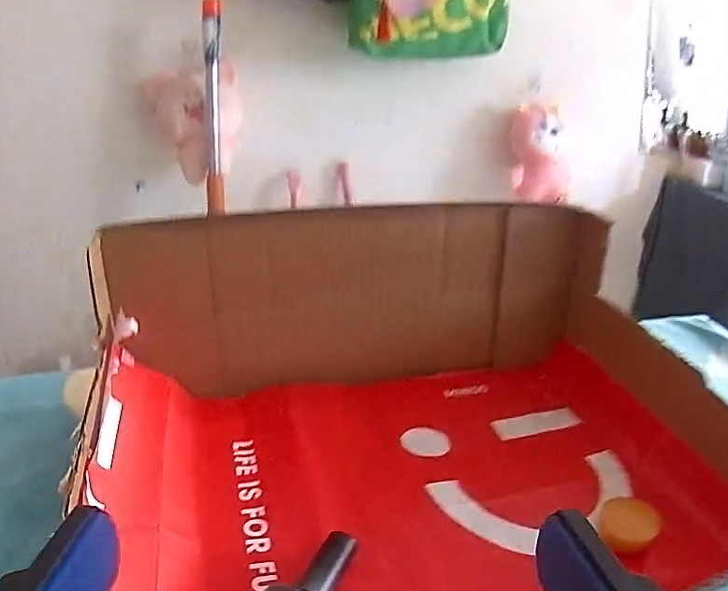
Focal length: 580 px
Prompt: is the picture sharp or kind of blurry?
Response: it's a bit soft and blurry, especially the stuff in the background.

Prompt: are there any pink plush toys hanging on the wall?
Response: yes, there are pink plush toys up on the wall.

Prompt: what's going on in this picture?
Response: a gripper's two dark blue tips are over an open cardboard box lined with red printed material, with a round orange object and a dark cylinder showing near the bottom and plush toys on the wall behind.

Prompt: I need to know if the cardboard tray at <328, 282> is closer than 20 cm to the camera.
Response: no

